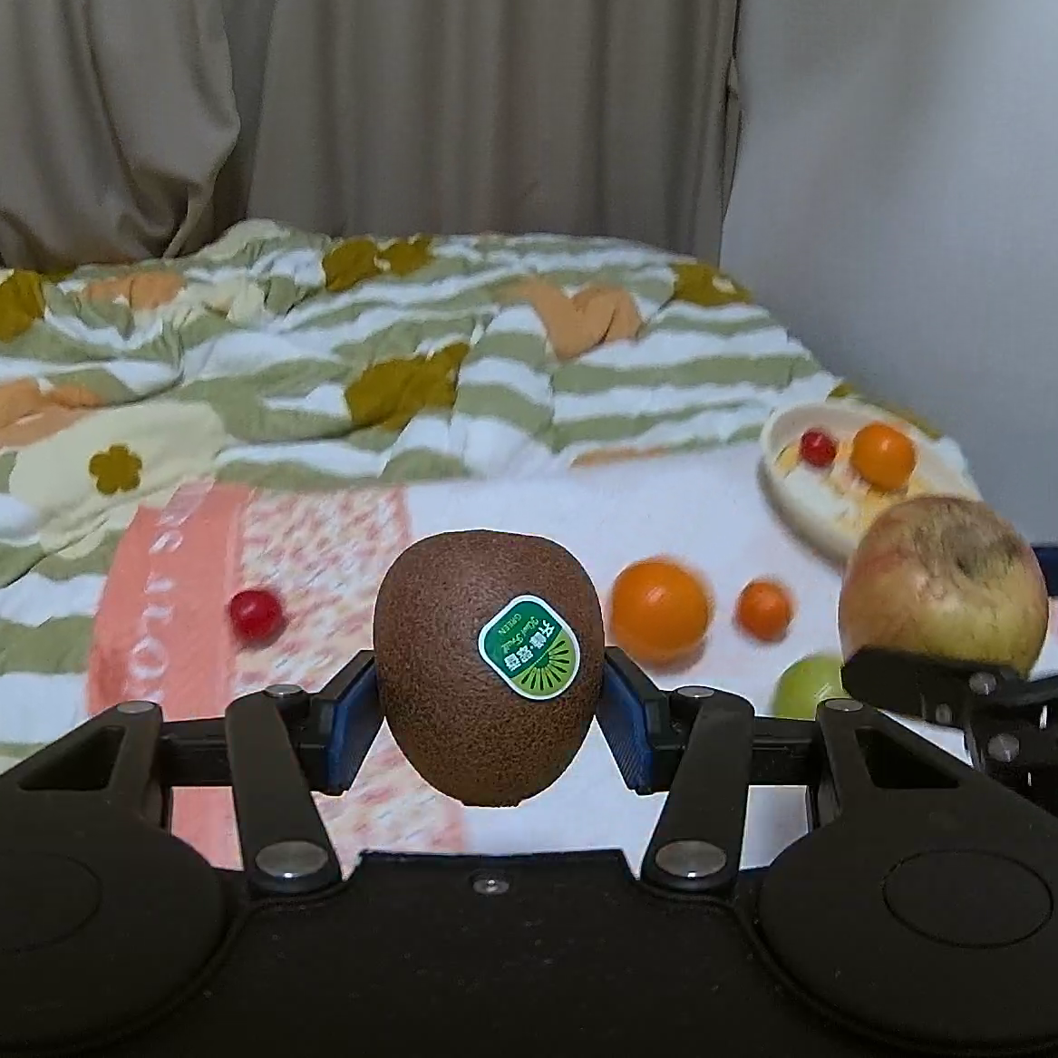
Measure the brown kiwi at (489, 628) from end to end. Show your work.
Physical size ~ 5.9 cm
Edge pixels: (489, 530), (489, 805)
Size in the image = 805 - 530 = 275 px
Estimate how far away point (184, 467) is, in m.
0.75
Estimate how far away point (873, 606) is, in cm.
16.3
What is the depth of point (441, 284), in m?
1.16
